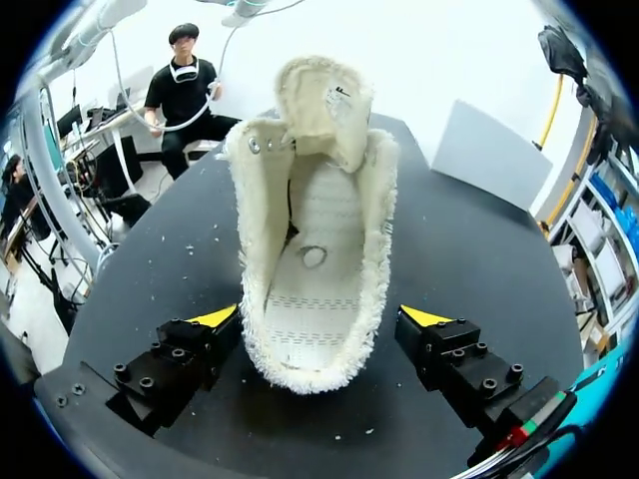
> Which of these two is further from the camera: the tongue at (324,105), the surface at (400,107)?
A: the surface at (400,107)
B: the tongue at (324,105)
A
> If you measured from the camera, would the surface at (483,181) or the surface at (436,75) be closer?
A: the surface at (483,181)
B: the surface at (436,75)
A
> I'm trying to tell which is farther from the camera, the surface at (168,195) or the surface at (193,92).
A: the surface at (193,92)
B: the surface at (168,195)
A
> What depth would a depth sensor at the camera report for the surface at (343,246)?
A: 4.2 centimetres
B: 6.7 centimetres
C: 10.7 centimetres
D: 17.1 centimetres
D
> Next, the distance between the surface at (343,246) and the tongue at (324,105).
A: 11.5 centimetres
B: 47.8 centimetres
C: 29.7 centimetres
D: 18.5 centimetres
A
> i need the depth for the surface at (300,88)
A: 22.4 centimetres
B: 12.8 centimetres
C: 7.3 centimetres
B
